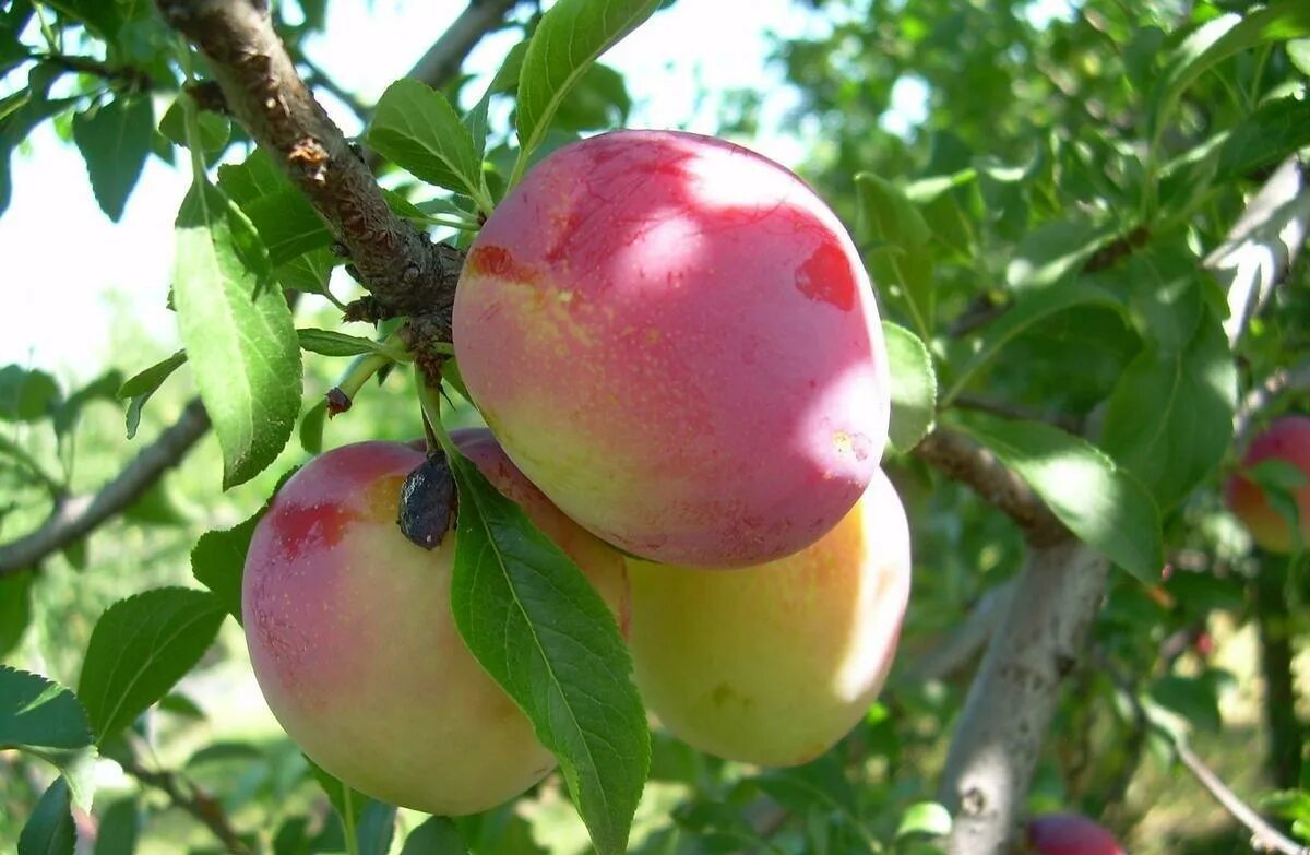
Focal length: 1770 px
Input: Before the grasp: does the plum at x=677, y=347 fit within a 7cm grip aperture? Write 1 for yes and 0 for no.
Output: 1
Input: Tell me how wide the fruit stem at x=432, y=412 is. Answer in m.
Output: About 0.002m.
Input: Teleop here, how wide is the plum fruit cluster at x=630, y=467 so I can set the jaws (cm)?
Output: About 8.6cm.
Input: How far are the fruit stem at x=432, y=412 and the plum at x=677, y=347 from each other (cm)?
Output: About 4.3cm.
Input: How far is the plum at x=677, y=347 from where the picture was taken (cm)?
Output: About 19.3cm.
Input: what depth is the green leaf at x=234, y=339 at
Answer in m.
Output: About 0.192m.
